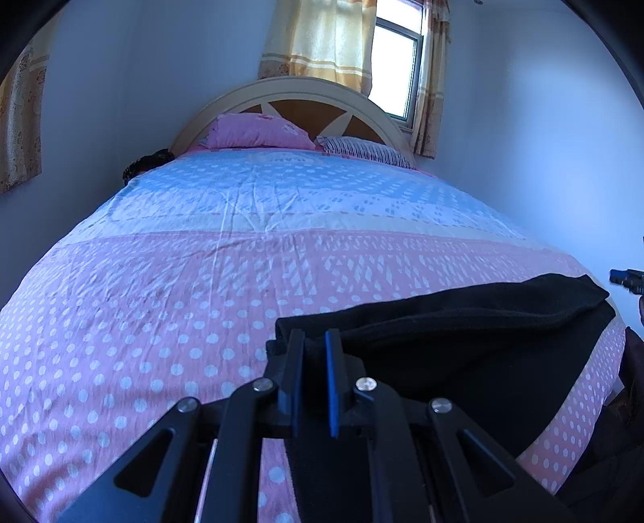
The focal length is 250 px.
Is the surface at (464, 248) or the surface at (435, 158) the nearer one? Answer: The surface at (464, 248)
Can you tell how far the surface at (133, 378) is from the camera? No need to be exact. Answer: 12 centimetres
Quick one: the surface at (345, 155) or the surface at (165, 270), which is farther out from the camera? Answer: The surface at (345, 155)
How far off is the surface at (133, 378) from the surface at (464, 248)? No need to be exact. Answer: 51 centimetres
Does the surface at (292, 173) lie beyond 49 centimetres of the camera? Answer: Yep
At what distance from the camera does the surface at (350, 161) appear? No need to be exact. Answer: 112 centimetres
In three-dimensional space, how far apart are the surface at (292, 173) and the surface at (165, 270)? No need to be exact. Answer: 55 centimetres
